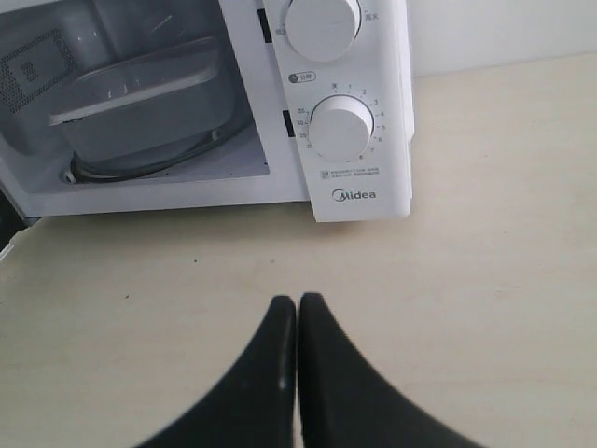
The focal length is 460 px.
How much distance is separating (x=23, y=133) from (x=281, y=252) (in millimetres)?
331

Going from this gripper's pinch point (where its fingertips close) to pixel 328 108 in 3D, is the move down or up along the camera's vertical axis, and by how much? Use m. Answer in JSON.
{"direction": "up", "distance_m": 0.099}

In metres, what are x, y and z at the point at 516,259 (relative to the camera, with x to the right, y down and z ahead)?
(0.164, 0.040, 0.346)

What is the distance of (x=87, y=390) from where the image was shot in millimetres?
335

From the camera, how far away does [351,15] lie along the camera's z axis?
0.273m

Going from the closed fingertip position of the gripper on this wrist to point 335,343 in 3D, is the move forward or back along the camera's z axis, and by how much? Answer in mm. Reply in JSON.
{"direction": "back", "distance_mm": 31}

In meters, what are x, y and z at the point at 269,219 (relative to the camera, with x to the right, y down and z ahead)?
(-0.027, 0.014, 0.452)

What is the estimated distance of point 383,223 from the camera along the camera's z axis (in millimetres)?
411

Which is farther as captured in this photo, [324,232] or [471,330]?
[324,232]

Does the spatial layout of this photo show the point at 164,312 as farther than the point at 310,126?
Yes

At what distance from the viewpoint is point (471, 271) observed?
346mm

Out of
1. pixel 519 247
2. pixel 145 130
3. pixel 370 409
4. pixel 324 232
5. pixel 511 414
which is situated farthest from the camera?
pixel 145 130

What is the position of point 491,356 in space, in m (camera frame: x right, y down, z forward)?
(0.121, 0.093, 0.289)

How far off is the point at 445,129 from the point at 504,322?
270mm

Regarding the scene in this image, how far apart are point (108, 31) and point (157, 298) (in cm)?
38.6

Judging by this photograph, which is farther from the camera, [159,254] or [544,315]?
[159,254]

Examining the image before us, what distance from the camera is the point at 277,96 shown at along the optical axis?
0.340 m

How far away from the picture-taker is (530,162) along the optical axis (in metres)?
0.436

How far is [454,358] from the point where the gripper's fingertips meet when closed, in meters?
0.209

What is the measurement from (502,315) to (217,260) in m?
0.238

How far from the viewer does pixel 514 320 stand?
305 mm

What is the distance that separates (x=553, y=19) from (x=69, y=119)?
55.8 centimetres

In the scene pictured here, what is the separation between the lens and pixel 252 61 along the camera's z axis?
32.3 cm

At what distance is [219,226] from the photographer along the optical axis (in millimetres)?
461

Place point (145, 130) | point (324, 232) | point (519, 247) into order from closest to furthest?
point (519, 247)
point (324, 232)
point (145, 130)

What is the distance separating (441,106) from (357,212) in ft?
0.834

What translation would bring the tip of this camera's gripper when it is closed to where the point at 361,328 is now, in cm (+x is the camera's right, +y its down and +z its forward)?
(4.6, 5.4, 20.6)
